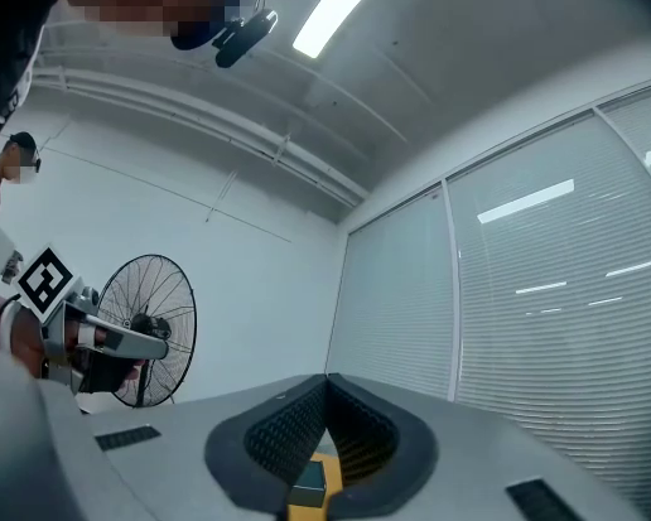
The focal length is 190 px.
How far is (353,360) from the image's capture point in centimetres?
127.3

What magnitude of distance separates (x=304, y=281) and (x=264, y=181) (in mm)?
1271

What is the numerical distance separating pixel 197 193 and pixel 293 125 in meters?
1.386

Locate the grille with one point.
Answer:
[153,329]

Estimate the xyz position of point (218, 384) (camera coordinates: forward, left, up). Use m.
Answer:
(1.161, 0.817, -0.918)

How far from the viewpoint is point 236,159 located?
6.605ft

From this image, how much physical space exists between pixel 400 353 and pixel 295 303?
3.408 feet

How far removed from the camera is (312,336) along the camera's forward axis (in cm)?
165.3

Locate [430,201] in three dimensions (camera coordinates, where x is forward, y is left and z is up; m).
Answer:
(1.245, -0.751, 0.437)

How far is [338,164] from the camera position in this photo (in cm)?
250.2

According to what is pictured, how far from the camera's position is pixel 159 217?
1.402 metres

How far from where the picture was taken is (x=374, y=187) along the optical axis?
6.554ft

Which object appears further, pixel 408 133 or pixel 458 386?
pixel 408 133

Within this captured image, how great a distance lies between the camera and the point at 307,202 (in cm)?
231.7

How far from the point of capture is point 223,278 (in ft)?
4.952

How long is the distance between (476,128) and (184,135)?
2914mm

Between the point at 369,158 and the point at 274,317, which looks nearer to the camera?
the point at 274,317
